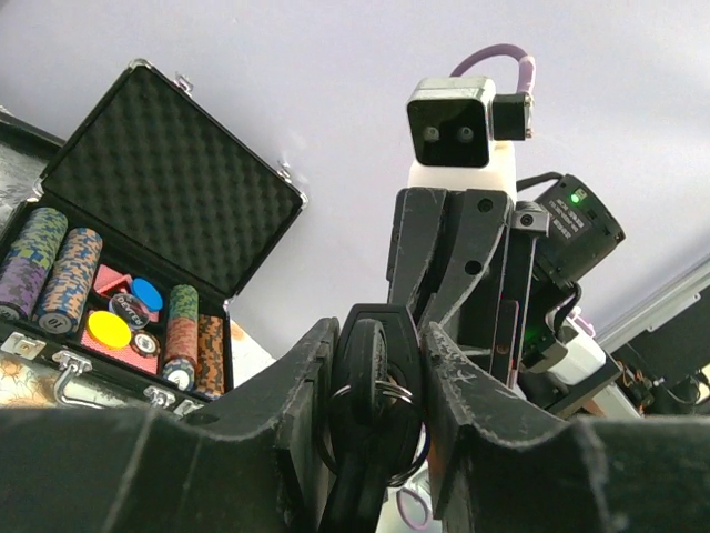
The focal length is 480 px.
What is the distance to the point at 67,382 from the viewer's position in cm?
47.1

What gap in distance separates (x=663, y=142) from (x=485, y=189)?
64.1cm

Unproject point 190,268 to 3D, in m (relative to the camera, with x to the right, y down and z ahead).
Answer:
(-0.243, 0.003, 0.724)

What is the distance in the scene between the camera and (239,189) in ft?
2.340

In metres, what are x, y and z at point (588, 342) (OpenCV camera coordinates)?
(0.247, 0.080, 0.486)

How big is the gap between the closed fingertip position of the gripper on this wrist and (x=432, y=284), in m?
0.074

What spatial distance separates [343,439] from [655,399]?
3.479ft

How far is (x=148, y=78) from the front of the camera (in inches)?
23.98

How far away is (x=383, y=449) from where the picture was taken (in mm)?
108

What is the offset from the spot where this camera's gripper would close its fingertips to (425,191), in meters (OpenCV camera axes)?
(0.028, -0.058, 0.088)

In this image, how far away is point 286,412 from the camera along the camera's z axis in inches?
3.10

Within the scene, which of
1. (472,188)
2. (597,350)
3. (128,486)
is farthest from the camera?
(597,350)

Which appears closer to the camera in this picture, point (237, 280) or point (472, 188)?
point (472, 188)

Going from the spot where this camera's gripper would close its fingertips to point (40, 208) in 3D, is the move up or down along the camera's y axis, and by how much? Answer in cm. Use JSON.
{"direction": "up", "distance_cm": 8.9}

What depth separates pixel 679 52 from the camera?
668mm

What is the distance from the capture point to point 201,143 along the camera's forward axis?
0.668 m

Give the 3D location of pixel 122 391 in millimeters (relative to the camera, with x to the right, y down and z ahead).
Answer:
(-250, 135, 528)

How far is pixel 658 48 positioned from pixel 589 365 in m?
0.493

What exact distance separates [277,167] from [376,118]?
0.174 metres

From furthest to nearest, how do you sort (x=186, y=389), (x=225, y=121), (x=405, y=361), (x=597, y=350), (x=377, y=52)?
1. (x=225, y=121)
2. (x=377, y=52)
3. (x=186, y=389)
4. (x=597, y=350)
5. (x=405, y=361)

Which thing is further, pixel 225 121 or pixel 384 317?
pixel 225 121

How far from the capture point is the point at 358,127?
2.434 ft

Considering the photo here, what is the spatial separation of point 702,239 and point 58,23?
1060 mm

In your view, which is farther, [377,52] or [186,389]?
[377,52]

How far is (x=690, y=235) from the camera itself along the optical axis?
2.474 feet

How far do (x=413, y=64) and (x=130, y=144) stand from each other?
0.409 metres

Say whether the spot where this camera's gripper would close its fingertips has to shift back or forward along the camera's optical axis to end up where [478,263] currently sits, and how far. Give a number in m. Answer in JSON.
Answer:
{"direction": "forward", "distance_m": 0.063}
